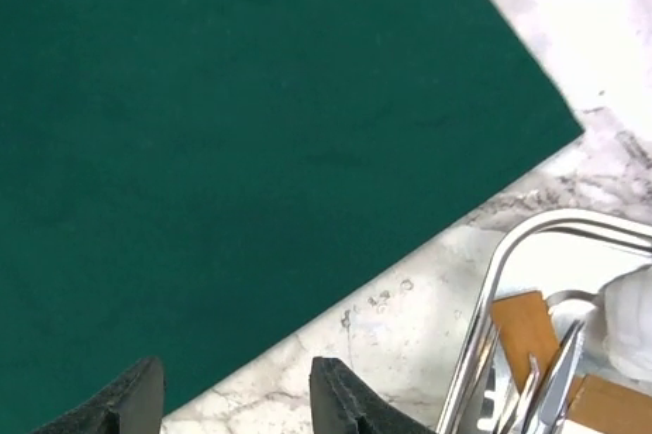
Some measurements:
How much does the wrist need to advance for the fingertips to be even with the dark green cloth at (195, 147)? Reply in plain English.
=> Around 17.4 cm to go.
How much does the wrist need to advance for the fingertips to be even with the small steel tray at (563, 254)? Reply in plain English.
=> Around 9.7 cm to go.
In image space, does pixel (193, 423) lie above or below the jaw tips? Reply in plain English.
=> In the 2D image, pixel (193, 423) is below the jaw tips.
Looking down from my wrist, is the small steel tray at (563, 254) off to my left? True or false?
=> False
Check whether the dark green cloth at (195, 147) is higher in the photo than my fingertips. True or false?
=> True.
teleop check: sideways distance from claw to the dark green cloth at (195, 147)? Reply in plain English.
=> Something like 2.7 cm to the left.
